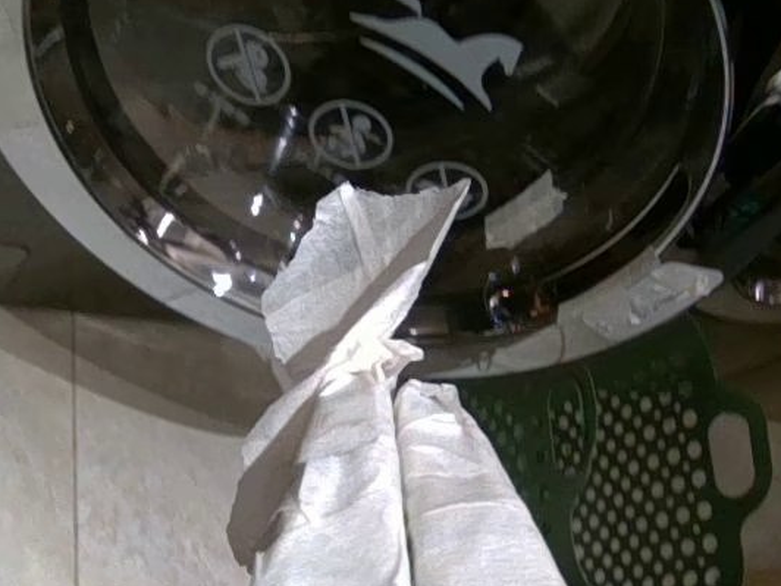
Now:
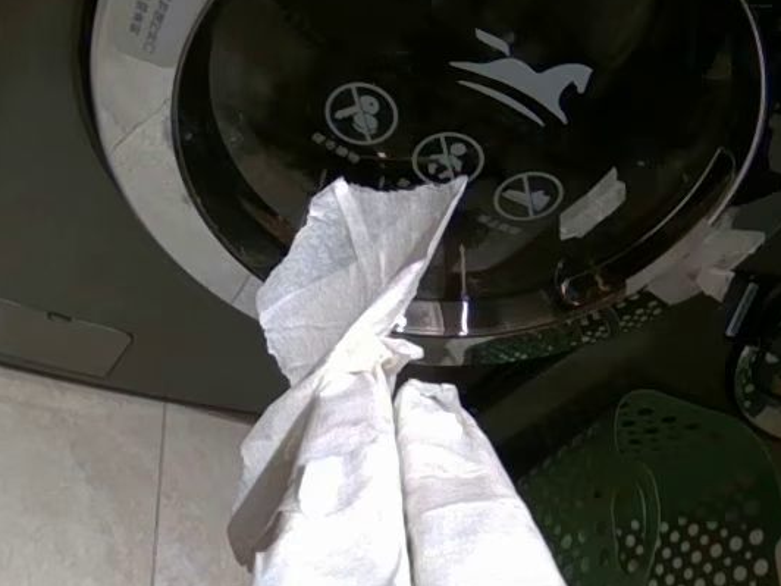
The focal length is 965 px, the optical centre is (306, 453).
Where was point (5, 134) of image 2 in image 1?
out of view
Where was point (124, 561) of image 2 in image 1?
[42, 490]
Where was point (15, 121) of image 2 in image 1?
out of view
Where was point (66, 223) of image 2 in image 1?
out of view
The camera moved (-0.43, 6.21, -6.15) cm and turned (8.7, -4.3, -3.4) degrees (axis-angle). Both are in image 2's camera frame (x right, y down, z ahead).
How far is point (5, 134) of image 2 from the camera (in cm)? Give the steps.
Match in image 1: out of view, so can't triangulate
Estimated depth ≈ 79.6 cm
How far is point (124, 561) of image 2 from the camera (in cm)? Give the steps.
Match in image 1: (42, 490)
Lens distortion: small
Corrected for the turn = (42, 490) rotated by (-8.7, 4.3, 3.4) degrees = (109, 623)
Shift in y = 623 - 561 = 62 px
Pixels from centre = 623 - 453 = 170 px
Depth = (focal length × move down - pixels from centre × move ahead) / shift = (965 × 6.21 - 170 × (-6.15)) / 62 = (5992.65 - (-1045.5)) / 62 = 7038.15 / 62 = 113.5 cm
